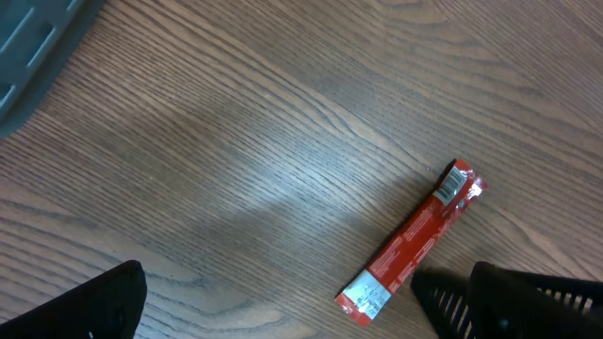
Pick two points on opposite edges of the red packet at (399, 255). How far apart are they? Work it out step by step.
Real size ~ 15.7 cm
Endpoints: (348, 315), (473, 171)
Size in the image = sqrt((473 - 348)**2 + (315 - 171)**2) = 191 px
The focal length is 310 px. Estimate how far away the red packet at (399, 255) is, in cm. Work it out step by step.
Depth = focal length * real size / size in the image = 310 * 15.7 / 191 = 25.5 cm
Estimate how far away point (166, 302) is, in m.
0.210
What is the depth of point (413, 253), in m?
0.242
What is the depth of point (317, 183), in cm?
23.6
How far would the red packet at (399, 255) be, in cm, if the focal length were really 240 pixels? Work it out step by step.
Depth = focal length * real size / size in the image = 240 * 15.7 / 191 = 19.7 cm
